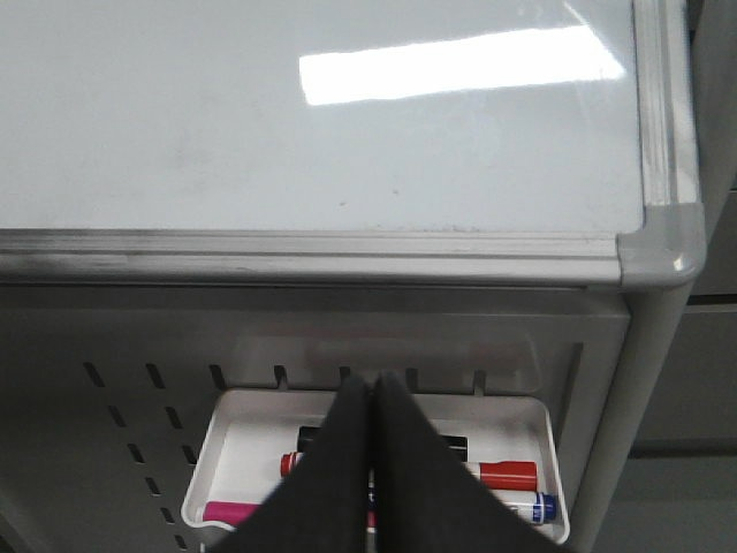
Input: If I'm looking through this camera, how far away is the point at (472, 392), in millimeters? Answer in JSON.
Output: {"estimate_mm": 347}
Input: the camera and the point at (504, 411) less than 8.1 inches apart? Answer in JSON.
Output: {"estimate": false}
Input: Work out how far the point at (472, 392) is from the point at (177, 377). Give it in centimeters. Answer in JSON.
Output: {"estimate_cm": 18.2}
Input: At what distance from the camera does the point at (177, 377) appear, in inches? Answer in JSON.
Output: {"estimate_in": 13.8}
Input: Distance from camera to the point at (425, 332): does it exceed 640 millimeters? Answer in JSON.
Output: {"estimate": false}
